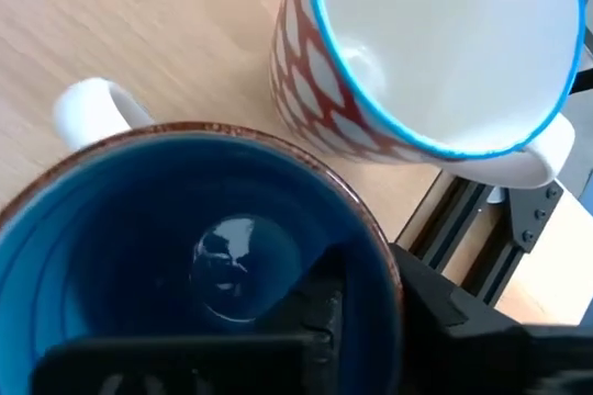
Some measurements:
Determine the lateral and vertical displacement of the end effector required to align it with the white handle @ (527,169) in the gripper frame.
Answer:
5.5 centimeters to the right; 2.3 centimeters up
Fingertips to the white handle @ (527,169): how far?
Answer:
About 6.2 centimeters
